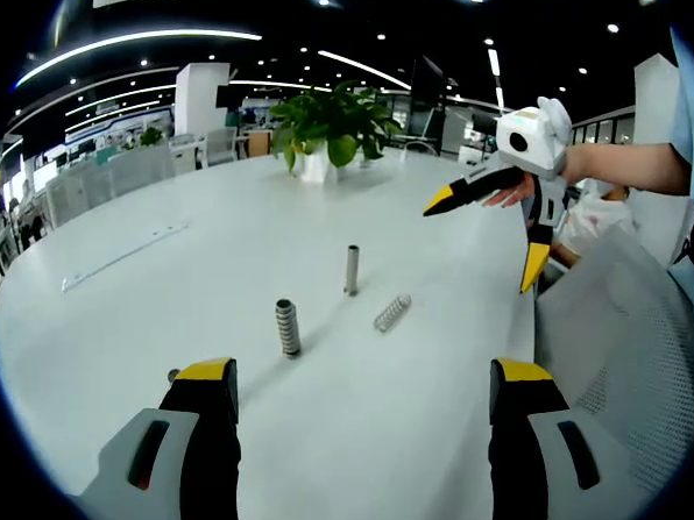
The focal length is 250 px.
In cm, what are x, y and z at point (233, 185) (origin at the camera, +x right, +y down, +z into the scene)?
(-34.3, -22.2, 66.0)

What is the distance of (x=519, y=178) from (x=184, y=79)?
6.11m

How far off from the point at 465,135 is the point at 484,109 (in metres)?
0.97

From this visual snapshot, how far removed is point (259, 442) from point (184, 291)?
0.681 feet

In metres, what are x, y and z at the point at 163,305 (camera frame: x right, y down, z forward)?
(-0.220, 0.055, 0.231)

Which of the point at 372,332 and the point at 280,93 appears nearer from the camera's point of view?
the point at 372,332

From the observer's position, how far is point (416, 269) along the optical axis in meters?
0.33

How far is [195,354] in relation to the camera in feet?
0.61

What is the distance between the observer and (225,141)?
8.722ft

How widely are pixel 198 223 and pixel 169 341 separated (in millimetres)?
298

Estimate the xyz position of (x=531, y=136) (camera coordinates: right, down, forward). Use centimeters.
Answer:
(17.6, -11.9, 16.5)

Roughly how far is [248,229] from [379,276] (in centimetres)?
24.4

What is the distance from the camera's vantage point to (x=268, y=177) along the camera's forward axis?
2.428 feet

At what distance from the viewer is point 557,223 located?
0.18 metres

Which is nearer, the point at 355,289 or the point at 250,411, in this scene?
the point at 250,411

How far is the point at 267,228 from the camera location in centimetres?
41.4

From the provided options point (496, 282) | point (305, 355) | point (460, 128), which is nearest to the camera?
point (305, 355)

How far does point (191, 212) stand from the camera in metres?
0.47

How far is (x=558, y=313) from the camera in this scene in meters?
0.21

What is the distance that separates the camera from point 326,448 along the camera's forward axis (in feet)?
0.43

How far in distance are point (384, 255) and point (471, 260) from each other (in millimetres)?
143

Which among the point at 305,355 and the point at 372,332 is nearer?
the point at 305,355

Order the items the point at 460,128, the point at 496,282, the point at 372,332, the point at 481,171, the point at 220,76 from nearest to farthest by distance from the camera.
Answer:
the point at 372,332 → the point at 481,171 → the point at 496,282 → the point at 220,76 → the point at 460,128
